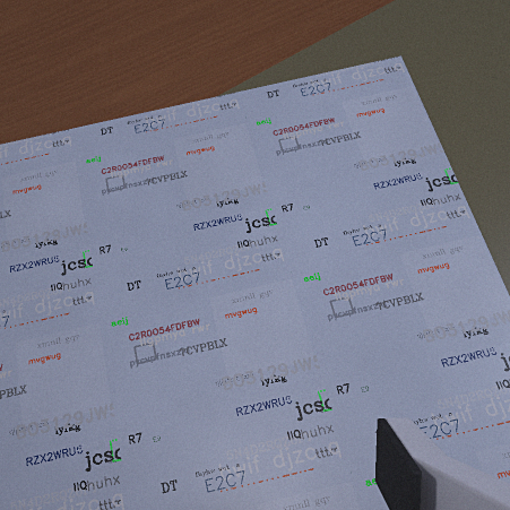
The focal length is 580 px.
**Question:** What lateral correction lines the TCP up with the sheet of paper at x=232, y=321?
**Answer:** 0.016 metres to the right.

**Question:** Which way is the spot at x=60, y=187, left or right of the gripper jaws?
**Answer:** Left.

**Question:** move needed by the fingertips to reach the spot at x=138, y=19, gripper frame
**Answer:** 0.030 metres to the left, then 0.150 metres up, then 0.154 metres forward.

